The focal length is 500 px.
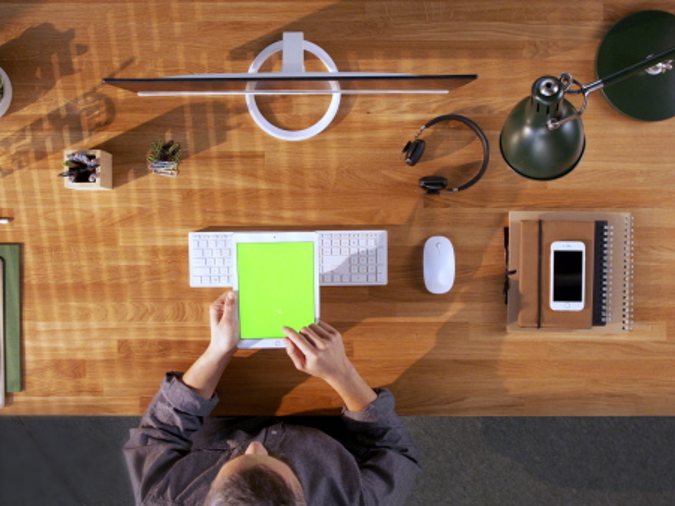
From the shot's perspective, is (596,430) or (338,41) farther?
(596,430)

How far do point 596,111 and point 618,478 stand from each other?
4.68 ft

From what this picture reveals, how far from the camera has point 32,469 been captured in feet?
6.11

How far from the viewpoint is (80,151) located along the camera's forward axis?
120 cm

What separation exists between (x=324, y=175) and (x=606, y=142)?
75cm

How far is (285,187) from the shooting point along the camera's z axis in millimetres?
1321

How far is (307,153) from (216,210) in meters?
0.29

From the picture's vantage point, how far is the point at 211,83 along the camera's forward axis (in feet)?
3.19

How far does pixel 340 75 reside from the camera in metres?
0.94

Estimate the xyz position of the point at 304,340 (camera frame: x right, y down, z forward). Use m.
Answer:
(-0.08, 0.21, 1.21)

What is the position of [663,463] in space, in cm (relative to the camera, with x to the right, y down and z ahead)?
(124, 80, 199)

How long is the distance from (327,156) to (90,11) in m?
0.73

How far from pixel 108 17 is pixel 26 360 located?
0.94m

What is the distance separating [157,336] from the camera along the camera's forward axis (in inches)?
52.0

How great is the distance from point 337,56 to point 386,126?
225 mm

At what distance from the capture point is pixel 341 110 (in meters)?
1.32

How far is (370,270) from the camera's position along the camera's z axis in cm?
132

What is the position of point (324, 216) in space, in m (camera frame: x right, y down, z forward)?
(-0.04, -0.10, 1.33)

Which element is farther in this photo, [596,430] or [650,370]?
[596,430]

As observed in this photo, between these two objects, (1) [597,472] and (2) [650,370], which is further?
(1) [597,472]

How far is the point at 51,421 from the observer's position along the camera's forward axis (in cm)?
186
